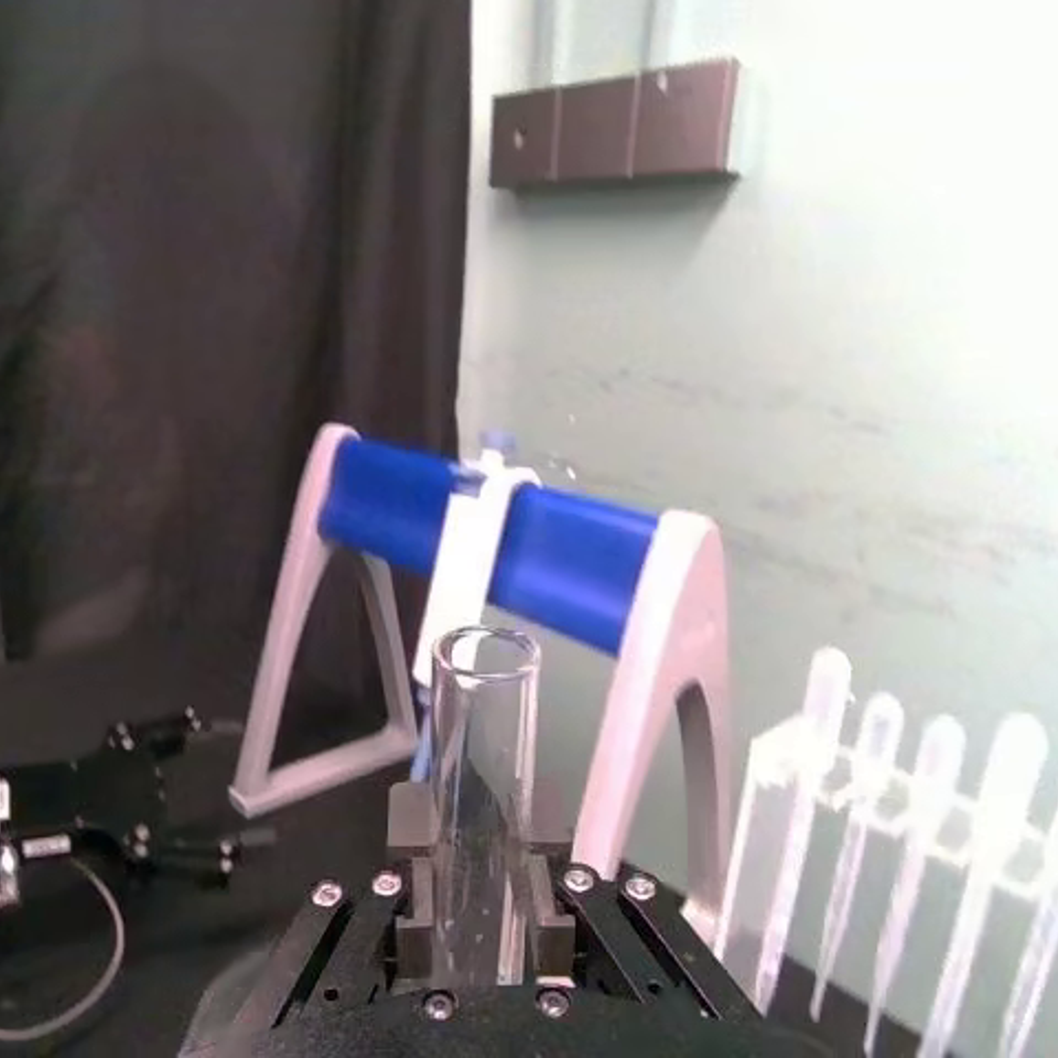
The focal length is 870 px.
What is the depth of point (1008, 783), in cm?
31.2
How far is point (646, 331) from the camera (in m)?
0.83
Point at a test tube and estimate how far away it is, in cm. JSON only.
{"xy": [486, 666], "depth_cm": 13.8}
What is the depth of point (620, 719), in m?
0.40
